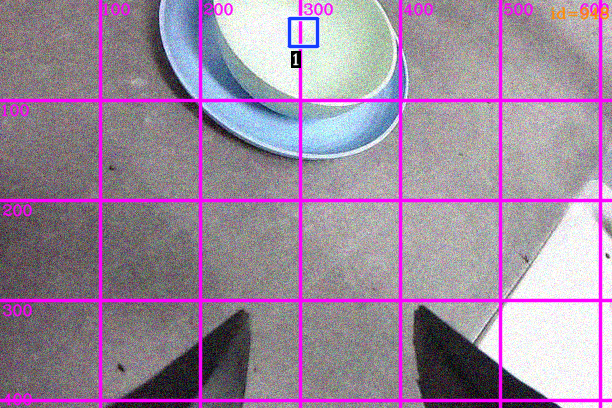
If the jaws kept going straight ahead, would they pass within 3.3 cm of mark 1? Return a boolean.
False
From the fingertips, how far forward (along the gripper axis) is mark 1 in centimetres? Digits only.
33.3
